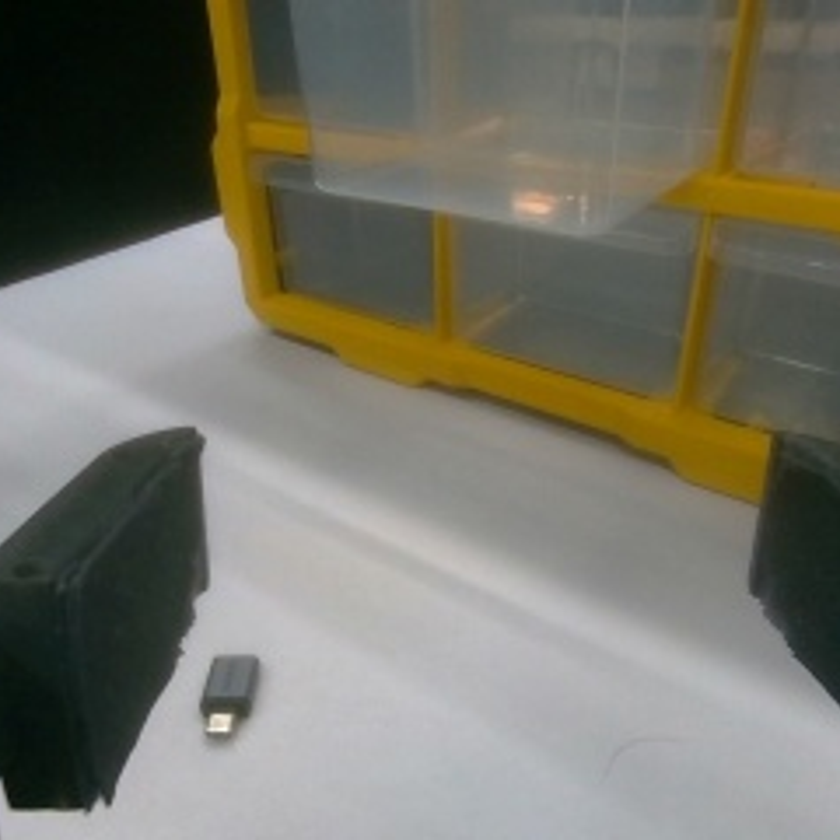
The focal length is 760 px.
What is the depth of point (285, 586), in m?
0.271
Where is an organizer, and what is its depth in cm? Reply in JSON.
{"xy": [719, 449], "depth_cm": 29.8}
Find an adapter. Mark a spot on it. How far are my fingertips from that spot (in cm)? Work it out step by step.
Where the fingertips would meet: pixel (468, 464), depth: about 11.2 cm
Adapter: pixel (229, 694), depth: about 22.1 cm
Ahead = object depth - fingertip depth = 22.1 - 11.2 = 10.9 cm
Right of the fingertips: about -6.1 cm
Down from the fingertips: about 7.4 cm
Straight-line distance = sqrt(ahead^2 + right^2 + down^2) = sqrt(10.9^2 + (-6.1)^2 + 7.4^2) = 14.5 cm
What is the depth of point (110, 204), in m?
0.636
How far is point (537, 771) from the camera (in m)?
0.204
